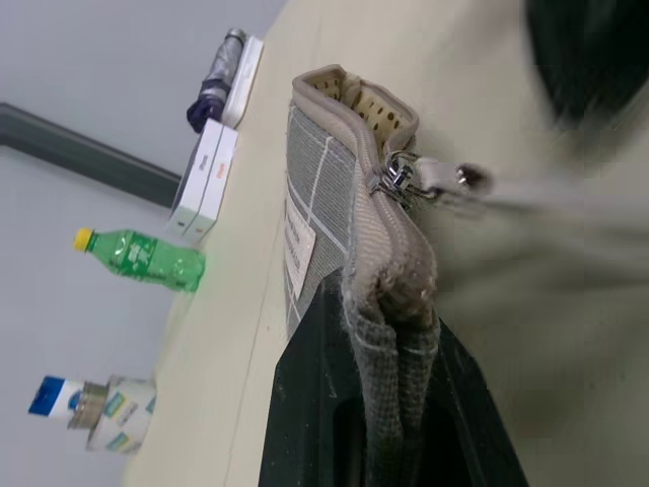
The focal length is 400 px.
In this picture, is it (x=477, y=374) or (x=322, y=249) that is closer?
(x=477, y=374)

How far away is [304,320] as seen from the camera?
0.07 metres

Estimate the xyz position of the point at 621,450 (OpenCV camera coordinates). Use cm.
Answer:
(6.0, 4.1, 8.0)

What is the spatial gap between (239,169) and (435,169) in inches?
18.30

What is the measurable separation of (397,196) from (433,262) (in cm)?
1.8

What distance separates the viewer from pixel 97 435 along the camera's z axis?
0.45 metres

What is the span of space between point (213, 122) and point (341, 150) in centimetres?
52.9

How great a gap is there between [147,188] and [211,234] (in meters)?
0.40

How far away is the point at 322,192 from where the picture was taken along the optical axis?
0.407ft

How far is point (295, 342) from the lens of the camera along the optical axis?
70 millimetres

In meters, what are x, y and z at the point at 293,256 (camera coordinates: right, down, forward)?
(-0.010, 0.003, 0.139)

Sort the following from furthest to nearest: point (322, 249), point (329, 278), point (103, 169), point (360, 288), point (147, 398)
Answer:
1. point (103, 169)
2. point (147, 398)
3. point (322, 249)
4. point (329, 278)
5. point (360, 288)

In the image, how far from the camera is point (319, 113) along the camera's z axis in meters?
0.13

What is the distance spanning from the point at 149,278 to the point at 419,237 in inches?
18.53

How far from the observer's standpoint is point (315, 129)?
0.13 m

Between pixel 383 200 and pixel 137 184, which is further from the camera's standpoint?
pixel 137 184

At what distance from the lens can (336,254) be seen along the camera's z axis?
0.12 meters

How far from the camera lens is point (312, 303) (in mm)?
77

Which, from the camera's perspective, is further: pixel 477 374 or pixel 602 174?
pixel 602 174

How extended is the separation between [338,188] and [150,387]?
481 millimetres

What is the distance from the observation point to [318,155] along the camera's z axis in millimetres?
127

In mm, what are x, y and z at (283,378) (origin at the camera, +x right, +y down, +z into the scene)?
(-7, 21, 65)

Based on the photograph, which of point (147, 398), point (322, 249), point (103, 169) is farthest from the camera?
point (103, 169)
